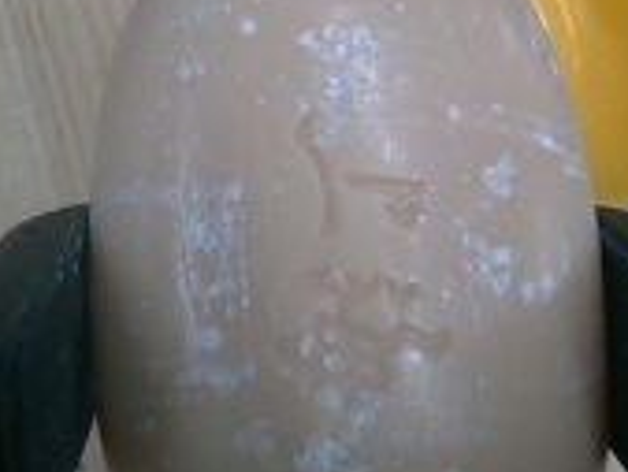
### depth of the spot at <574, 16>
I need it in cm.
19.6 cm

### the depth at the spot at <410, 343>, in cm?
7.4 cm

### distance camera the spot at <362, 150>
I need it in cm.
7.7 cm

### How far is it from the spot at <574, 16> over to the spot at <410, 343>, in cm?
14.8 cm

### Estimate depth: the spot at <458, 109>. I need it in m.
0.080 m

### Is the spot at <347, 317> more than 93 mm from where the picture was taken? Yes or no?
no

